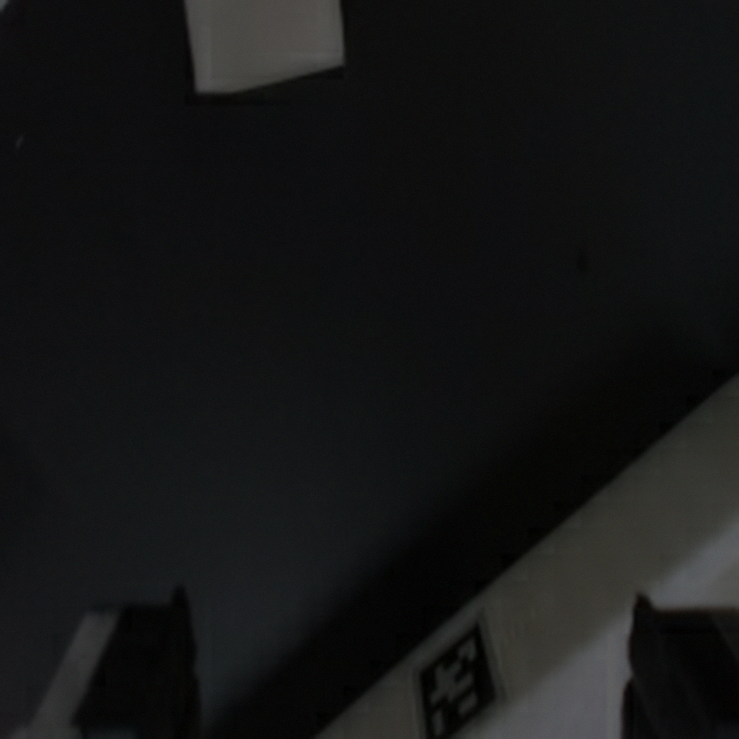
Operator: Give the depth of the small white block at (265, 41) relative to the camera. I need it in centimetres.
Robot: 10.8 cm.
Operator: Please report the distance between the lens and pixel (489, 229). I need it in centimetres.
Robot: 14.5 cm.
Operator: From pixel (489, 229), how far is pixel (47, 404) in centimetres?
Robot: 12.7 cm.
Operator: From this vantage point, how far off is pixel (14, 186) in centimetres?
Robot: 13.8 cm.
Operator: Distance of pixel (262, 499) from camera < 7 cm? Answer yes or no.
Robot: No.
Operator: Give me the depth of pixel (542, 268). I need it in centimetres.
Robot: 14.7 cm.
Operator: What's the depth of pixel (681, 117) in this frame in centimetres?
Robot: 14.2 cm.
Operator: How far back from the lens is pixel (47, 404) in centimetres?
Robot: 14.7 cm.
